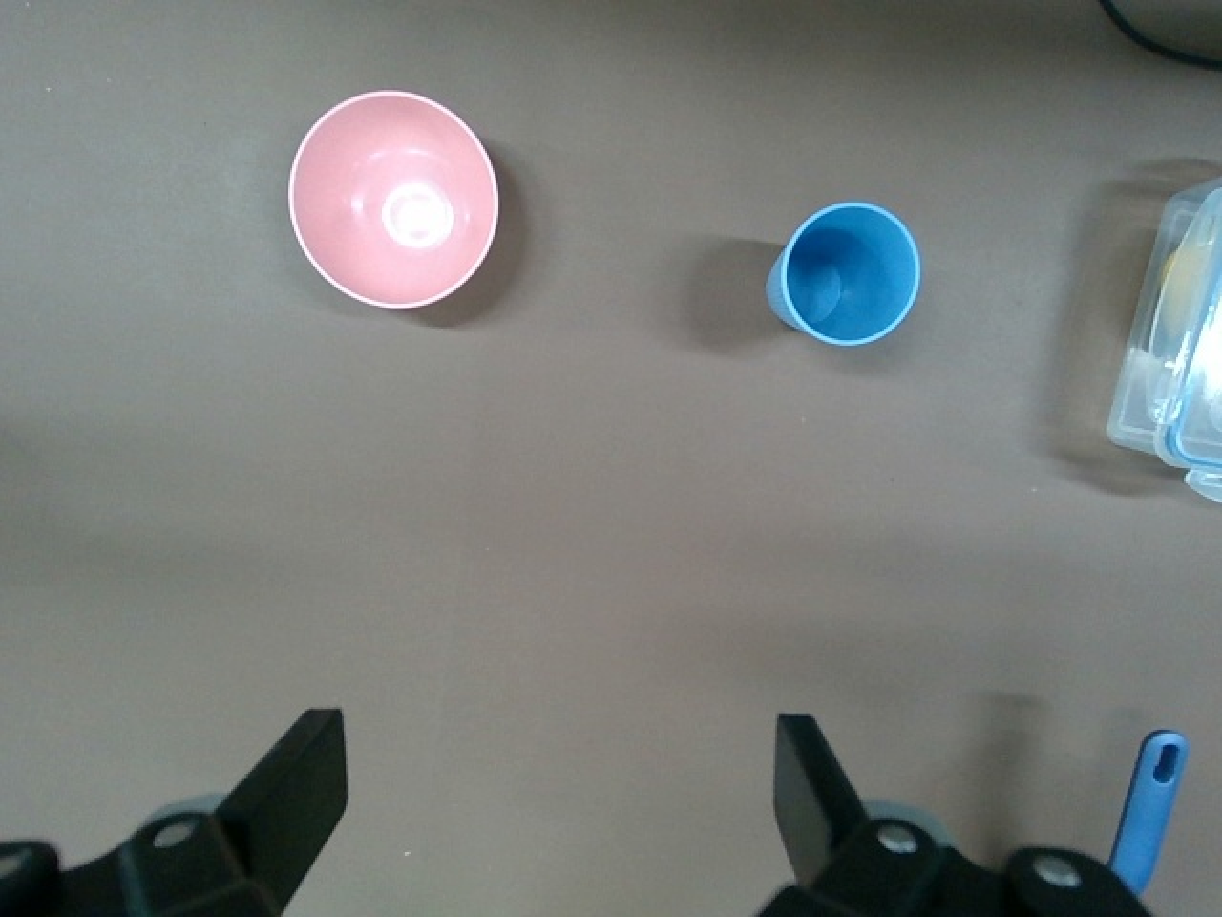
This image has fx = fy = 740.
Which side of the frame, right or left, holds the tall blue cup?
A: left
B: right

B

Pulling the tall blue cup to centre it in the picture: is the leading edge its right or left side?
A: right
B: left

B

